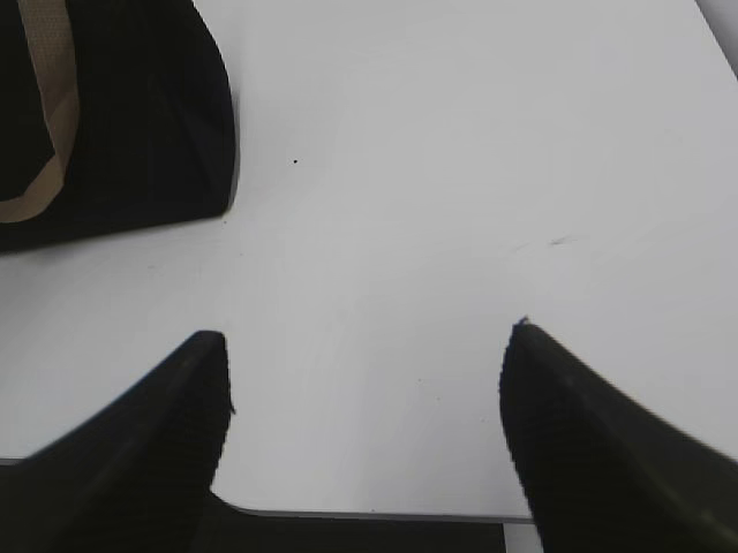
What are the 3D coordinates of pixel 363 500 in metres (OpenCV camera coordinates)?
(-0.004, 0.132, 0.306)

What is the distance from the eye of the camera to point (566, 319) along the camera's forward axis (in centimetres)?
35.6

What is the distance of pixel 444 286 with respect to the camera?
37.6 cm

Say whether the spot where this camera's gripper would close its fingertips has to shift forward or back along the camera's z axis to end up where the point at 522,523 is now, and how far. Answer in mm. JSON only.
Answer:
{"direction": "forward", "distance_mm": 178}

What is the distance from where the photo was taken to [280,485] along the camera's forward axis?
12.31 inches

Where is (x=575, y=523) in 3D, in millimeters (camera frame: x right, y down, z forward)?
(31, 40, 86)

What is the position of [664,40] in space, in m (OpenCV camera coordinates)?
(0.255, -0.187, 0.496)

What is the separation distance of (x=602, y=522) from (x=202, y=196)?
1.227ft

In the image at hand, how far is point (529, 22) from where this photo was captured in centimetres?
52.4

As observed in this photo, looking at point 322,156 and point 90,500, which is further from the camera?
point 322,156

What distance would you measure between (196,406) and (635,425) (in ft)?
0.23

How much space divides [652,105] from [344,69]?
25.8 centimetres

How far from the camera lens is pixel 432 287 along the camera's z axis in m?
0.38

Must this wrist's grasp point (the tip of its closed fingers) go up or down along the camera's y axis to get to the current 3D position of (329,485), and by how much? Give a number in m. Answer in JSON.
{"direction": "down", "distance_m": 0.101}

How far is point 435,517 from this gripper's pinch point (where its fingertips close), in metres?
0.22

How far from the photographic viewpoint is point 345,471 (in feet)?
1.03

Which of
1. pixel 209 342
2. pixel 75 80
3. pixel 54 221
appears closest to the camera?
pixel 209 342

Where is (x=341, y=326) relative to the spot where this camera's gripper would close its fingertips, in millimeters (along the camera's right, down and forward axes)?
(-18, 21, 243)

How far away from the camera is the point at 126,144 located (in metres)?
0.37

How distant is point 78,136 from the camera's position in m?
0.37

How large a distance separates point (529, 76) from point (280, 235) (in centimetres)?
25.4

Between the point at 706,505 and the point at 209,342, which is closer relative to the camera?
the point at 706,505

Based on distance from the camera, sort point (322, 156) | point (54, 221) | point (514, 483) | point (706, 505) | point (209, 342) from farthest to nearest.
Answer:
point (322, 156), point (54, 221), point (514, 483), point (209, 342), point (706, 505)

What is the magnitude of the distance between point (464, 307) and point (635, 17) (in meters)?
0.34

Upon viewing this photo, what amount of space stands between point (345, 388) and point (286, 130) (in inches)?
9.13

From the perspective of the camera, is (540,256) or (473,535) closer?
(473,535)

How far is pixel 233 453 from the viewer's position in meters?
0.32
